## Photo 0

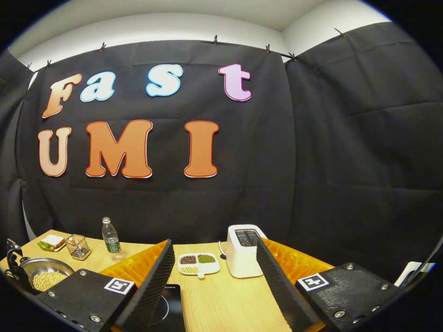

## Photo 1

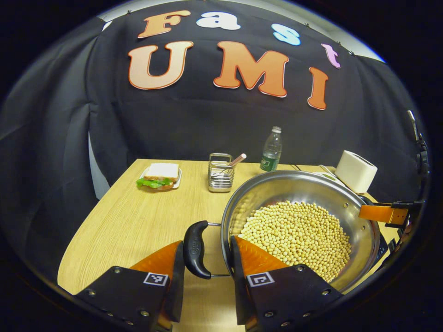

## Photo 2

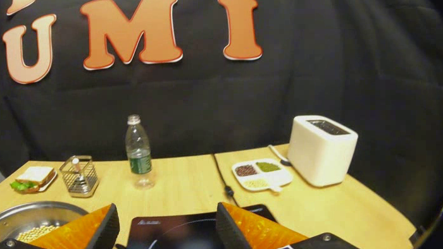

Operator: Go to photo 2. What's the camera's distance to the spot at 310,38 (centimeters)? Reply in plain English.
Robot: The camera is 73.8 centimeters from the spot at 310,38.
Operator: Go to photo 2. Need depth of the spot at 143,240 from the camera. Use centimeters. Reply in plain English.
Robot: Somewhere near 26.9 centimeters.
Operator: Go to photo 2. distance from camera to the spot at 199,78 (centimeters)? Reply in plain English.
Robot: I'd estimate 67.2 centimeters.
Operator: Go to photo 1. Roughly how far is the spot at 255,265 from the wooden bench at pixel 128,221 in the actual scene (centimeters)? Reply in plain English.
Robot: Around 32.0 centimeters, point to point.
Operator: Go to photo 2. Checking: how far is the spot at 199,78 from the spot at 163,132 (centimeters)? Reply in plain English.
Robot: Estimated: 25.0 centimeters.
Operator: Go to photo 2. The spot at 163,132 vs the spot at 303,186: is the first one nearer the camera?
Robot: No.
